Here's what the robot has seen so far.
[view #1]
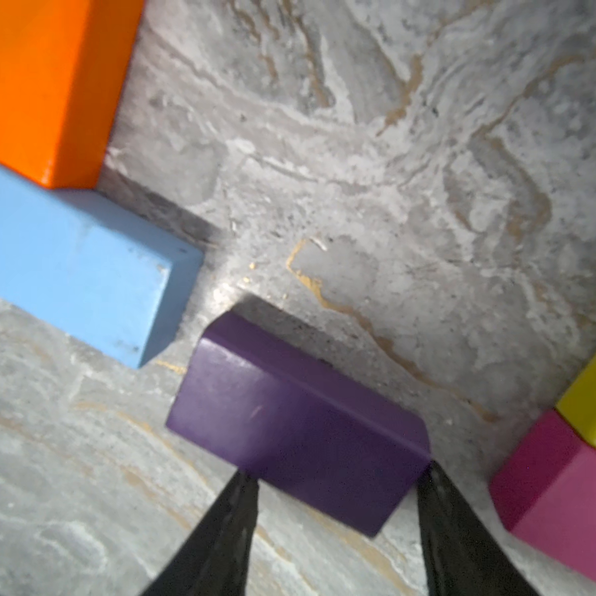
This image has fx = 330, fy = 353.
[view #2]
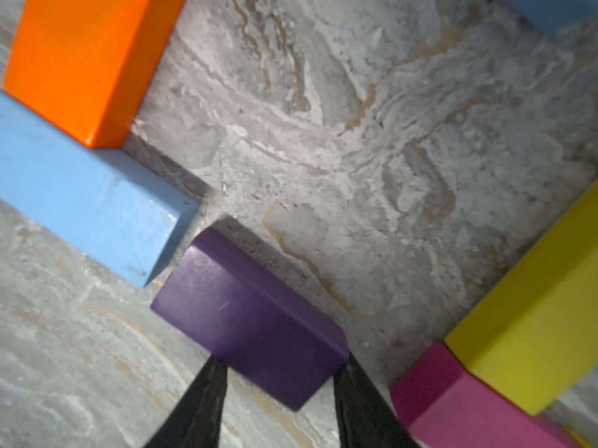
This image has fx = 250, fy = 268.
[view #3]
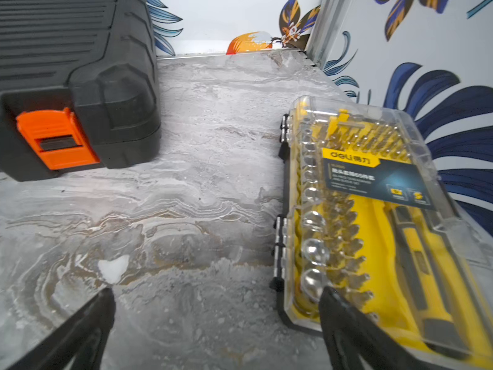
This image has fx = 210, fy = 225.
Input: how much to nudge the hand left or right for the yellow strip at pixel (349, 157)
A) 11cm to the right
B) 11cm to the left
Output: A) 11cm to the right
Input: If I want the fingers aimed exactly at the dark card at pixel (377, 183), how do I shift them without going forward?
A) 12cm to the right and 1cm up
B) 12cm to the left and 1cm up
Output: A) 12cm to the right and 1cm up
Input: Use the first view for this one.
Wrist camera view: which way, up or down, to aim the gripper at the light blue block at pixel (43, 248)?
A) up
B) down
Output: A) up
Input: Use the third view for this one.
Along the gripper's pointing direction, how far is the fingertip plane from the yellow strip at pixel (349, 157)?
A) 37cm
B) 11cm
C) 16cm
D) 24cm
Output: B) 11cm
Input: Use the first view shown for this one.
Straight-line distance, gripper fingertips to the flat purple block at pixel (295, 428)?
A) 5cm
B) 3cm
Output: B) 3cm
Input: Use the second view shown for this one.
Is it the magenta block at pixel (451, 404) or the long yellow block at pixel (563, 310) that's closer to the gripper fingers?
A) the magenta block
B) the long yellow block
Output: A) the magenta block
